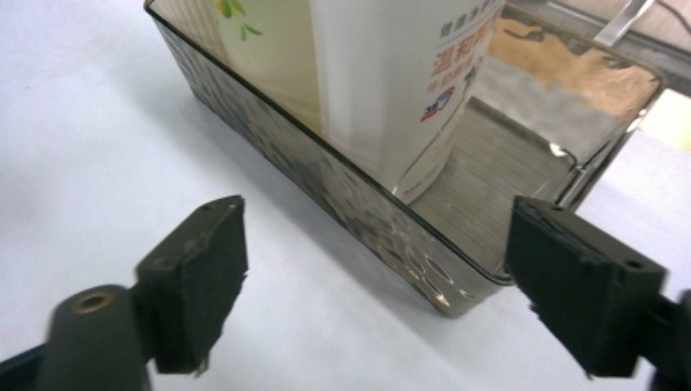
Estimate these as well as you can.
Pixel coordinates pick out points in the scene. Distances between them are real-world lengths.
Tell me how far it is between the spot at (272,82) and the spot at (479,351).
17.6 cm

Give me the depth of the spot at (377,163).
16.2 cm

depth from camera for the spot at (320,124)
17.6 cm

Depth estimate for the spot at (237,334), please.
19.3 cm

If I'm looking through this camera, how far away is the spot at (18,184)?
24.6 cm

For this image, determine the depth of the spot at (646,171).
23.8 cm

